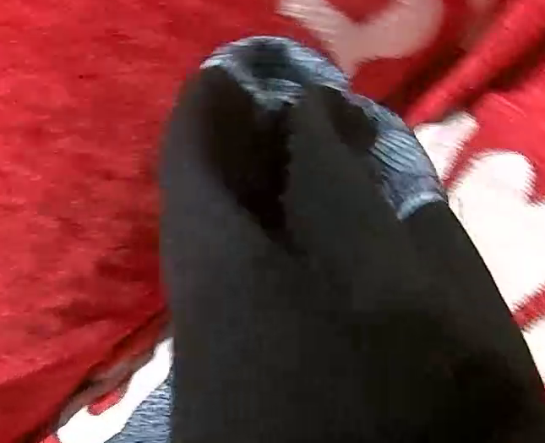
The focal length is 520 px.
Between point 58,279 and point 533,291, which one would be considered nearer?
point 533,291

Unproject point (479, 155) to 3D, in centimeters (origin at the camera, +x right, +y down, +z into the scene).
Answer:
(8.8, -3.1, 20.9)

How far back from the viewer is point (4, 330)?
0.794 feet

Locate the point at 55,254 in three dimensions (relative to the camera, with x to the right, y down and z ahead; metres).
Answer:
(-0.098, 0.012, 0.221)

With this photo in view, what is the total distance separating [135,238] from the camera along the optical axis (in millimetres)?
231

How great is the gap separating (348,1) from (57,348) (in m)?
0.23

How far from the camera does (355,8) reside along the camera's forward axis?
183 mm

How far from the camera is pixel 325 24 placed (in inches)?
7.29

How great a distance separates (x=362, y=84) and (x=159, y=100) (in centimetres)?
8.5

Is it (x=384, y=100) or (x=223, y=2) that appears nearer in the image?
(x=223, y=2)

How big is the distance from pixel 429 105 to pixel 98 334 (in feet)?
0.69

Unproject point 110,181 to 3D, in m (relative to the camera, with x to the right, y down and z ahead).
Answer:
(-0.065, -0.018, 0.205)

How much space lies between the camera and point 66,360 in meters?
0.28

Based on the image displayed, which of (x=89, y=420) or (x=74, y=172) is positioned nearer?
(x=74, y=172)

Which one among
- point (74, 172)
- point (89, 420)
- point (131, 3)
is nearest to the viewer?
point (131, 3)

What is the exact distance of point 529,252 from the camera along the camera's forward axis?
0.18 m

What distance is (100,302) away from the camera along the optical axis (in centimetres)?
25.2

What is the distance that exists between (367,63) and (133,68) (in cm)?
9.3

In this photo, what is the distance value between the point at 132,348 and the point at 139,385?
2.4cm

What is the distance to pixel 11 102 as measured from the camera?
0.576ft

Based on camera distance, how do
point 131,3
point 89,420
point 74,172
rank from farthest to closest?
point 89,420
point 74,172
point 131,3

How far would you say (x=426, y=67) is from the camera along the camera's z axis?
0.22 m

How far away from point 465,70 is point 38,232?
0.20 meters
